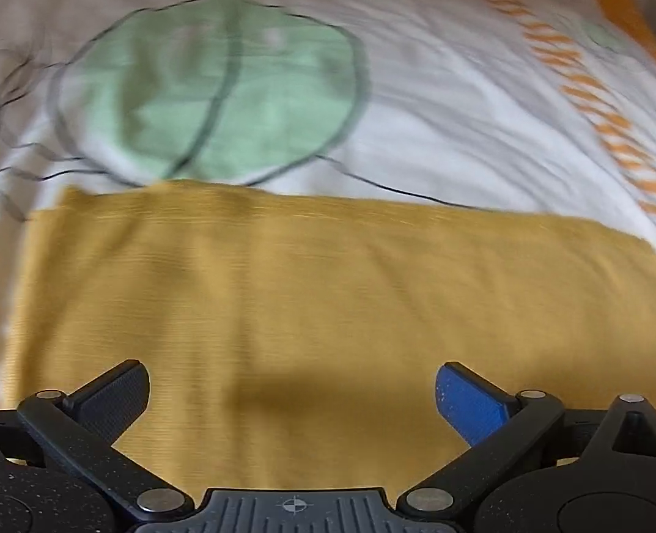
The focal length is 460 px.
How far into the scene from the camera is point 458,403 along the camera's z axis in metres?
0.121

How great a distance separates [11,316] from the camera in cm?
16.2

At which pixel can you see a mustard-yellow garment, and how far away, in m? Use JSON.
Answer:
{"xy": [336, 301], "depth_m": 0.206}

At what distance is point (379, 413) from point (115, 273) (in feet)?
0.423

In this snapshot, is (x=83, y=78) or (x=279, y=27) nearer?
(x=83, y=78)

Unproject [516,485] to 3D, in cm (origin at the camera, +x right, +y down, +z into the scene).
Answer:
(3.1, 3.5, 6.4)

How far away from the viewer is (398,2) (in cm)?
45.9

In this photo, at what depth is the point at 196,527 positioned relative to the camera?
0.054m

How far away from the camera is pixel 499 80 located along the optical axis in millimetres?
402

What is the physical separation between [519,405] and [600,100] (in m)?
0.522

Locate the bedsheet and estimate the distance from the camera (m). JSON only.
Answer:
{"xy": [208, 99], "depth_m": 0.289}

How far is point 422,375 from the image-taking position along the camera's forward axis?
7.63 inches

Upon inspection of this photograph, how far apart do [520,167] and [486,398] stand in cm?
26.1

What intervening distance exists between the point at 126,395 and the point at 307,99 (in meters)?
0.242

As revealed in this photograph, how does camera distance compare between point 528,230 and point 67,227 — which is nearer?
point 67,227

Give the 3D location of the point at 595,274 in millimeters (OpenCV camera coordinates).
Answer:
(174, 5, 260)

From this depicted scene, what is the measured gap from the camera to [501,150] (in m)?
0.323

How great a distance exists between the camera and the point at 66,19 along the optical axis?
0.315m

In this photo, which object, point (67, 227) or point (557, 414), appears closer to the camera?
point (557, 414)
